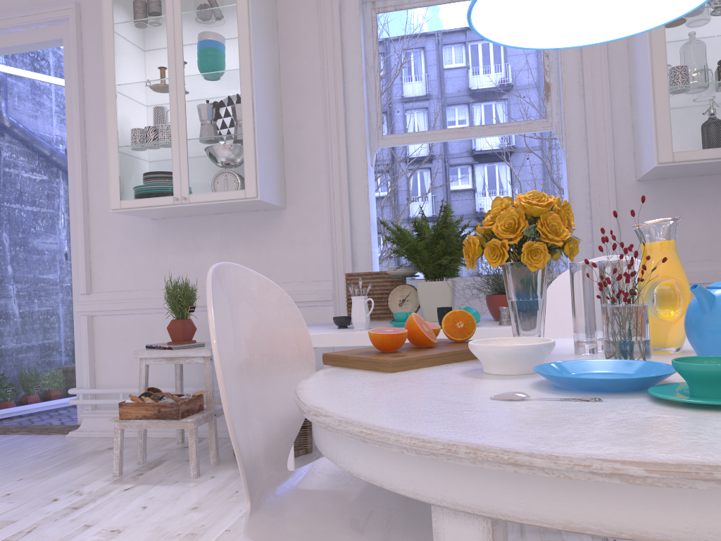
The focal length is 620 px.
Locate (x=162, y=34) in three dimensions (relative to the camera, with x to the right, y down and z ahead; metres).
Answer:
(-1.00, -1.20, 3.17)

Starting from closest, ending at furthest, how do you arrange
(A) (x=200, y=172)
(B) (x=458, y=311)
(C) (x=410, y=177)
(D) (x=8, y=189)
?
(B) (x=458, y=311), (A) (x=200, y=172), (D) (x=8, y=189), (C) (x=410, y=177)

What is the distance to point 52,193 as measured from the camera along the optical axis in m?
4.56

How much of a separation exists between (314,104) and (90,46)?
145 centimetres

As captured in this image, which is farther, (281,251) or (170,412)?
(281,251)

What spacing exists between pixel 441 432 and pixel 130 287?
3288 millimetres

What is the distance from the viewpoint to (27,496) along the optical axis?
254 centimetres

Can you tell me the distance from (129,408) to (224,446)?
2.09 ft

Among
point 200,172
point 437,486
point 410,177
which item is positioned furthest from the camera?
point 410,177

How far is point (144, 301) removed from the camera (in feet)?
11.8

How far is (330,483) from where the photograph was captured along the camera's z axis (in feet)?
3.78

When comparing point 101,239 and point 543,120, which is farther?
point 101,239

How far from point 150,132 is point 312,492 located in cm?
253

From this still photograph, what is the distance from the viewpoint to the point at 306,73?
11.2 ft

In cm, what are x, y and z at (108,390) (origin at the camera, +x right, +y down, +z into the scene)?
(-145, 69, 358)

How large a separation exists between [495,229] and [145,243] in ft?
9.13

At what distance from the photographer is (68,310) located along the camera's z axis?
461cm

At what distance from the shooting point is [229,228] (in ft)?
11.5

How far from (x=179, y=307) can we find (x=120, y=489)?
0.86 m

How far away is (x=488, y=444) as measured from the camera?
0.61 meters

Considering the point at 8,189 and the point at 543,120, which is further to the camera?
the point at 8,189

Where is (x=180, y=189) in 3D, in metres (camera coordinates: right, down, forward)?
(-0.90, -0.40, 3.13)

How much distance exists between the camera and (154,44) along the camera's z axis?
3.17 meters
